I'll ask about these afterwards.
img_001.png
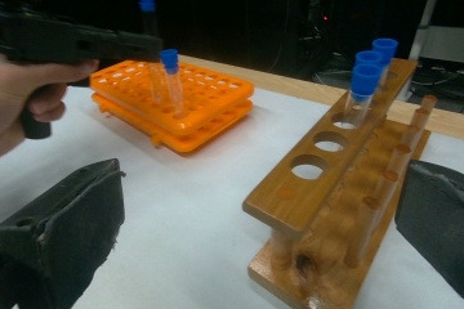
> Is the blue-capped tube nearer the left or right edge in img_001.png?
right
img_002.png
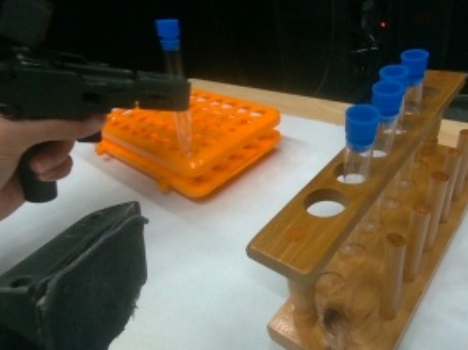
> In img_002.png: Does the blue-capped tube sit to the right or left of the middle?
right
